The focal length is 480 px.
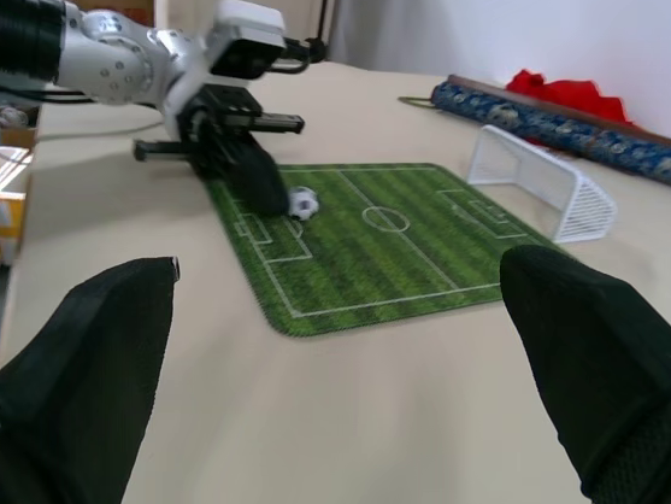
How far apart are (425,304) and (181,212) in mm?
165

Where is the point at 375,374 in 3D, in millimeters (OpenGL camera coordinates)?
(18, -54, -212)

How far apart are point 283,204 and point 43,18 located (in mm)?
190

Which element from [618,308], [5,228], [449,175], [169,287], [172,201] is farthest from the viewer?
[5,228]

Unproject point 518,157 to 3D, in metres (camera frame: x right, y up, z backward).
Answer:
(0.155, 0.081, -0.402)

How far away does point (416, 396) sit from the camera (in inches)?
8.07

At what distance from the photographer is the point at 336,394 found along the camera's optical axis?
0.649ft

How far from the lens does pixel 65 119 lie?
16.04 inches

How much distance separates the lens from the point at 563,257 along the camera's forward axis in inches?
3.41

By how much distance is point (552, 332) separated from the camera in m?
0.083

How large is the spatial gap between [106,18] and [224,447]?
299 mm

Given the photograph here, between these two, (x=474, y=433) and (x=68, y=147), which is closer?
(x=474, y=433)

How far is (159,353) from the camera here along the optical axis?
0.089m

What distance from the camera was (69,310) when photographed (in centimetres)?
6.7

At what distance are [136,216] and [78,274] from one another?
6.6 cm

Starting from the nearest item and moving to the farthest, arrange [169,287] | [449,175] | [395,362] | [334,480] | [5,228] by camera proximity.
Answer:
[169,287]
[334,480]
[395,362]
[449,175]
[5,228]

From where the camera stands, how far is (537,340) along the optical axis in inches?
3.50

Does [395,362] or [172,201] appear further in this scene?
[172,201]

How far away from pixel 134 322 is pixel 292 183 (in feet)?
0.985

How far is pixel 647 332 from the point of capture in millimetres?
66

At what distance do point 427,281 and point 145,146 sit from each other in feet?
0.723

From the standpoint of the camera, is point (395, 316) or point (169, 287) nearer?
point (169, 287)

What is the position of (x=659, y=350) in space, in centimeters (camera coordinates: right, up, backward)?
(4.3, -1.3, -6.4)
